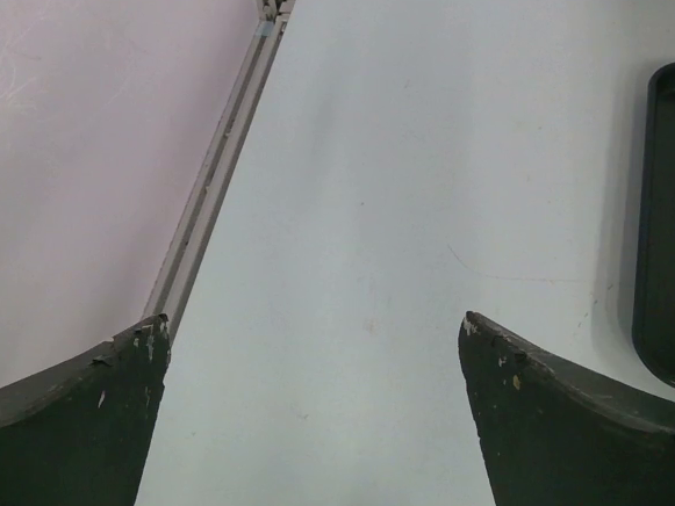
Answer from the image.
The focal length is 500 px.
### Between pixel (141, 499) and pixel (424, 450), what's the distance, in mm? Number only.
224

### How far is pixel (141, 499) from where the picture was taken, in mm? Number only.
381

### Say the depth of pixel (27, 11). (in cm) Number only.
32.3

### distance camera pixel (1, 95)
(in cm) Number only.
31.3

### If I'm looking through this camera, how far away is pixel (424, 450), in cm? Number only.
38.1

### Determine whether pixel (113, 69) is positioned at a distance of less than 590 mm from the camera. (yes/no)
Yes.

